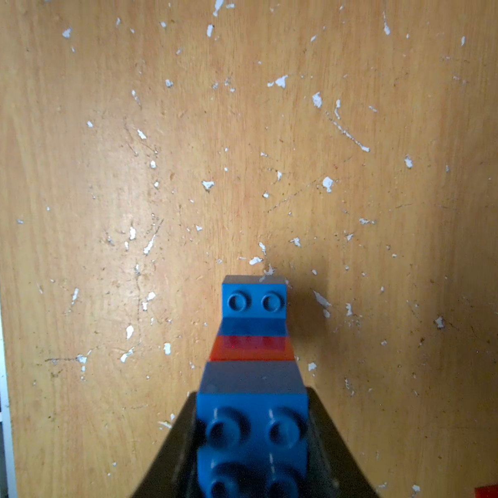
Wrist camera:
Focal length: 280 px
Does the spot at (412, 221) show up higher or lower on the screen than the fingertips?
Higher.

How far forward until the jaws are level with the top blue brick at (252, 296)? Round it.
4 centimetres.

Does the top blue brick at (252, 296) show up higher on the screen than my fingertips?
Yes.

